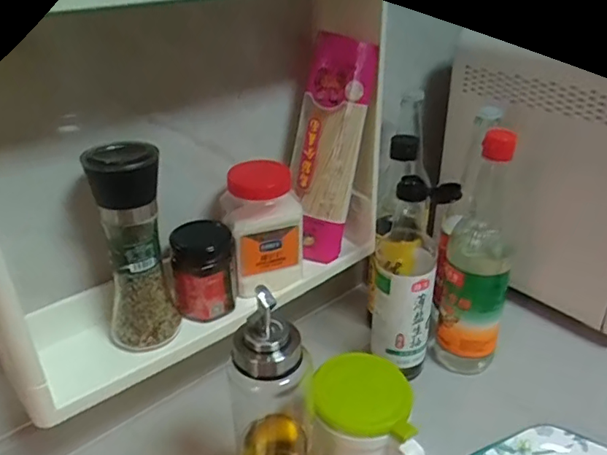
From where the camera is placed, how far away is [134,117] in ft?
1.631

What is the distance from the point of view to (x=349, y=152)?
581 mm

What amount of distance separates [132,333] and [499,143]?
0.395 metres

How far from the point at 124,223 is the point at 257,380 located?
172 mm

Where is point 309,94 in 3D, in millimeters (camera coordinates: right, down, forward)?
(7, -142, 582)

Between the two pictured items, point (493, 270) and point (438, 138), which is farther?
point (438, 138)

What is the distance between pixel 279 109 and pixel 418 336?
0.303m

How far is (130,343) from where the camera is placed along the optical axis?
505 millimetres

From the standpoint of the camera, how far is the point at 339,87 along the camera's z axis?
1.832 ft

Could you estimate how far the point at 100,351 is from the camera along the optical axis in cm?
51.5

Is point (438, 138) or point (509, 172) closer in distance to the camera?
point (509, 172)

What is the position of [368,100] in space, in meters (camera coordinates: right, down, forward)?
(0.068, -0.132, 0.566)

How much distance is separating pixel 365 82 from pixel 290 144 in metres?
0.111

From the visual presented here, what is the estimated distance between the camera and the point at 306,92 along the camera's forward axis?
1.917 ft

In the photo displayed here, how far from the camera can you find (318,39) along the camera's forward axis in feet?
1.907

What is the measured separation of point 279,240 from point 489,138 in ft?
0.766

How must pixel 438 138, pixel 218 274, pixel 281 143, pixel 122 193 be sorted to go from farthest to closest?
pixel 438 138 > pixel 281 143 > pixel 218 274 > pixel 122 193

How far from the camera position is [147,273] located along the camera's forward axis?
48.2 cm

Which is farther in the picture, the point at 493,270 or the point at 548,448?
the point at 493,270

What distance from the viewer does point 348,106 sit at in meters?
0.568

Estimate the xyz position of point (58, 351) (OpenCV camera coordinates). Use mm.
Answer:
(-238, 120, 530)

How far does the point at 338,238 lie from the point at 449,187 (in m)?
0.144

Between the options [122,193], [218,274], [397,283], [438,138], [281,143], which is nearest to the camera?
[122,193]
